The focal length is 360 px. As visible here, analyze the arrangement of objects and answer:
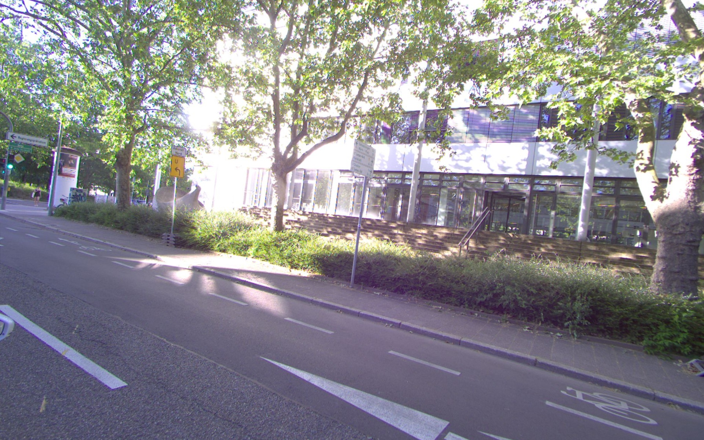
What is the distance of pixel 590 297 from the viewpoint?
6.79 metres

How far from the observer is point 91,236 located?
13668 millimetres

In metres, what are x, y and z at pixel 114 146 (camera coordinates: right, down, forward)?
(-11.34, -3.83, 17.15)

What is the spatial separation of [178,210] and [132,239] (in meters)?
1.96

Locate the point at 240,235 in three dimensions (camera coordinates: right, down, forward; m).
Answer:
(-3.87, 0.18, 12.36)

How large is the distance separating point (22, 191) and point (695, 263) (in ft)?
169

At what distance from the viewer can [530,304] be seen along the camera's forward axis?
7221 mm

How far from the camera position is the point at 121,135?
1756cm

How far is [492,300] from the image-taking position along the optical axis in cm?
776

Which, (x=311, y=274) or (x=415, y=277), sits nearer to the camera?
(x=415, y=277)

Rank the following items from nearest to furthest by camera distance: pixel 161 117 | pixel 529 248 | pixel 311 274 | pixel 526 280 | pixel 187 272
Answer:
pixel 526 280 → pixel 187 272 → pixel 311 274 → pixel 529 248 → pixel 161 117

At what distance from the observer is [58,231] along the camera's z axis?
14.4 metres

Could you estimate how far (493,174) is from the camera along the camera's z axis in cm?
2032

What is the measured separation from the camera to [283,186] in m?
11.9

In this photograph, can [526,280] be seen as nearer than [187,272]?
Yes

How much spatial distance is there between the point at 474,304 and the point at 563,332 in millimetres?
1731

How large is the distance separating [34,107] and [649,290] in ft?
165

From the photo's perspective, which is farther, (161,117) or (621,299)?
(161,117)

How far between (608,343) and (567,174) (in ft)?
46.2

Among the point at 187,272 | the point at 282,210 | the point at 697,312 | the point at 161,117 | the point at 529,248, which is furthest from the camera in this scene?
the point at 161,117

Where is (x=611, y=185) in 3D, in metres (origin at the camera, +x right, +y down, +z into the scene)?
(15.20, -2.53, 21.31)

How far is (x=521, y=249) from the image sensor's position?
14.2 meters

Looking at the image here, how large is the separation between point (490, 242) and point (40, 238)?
16369 millimetres
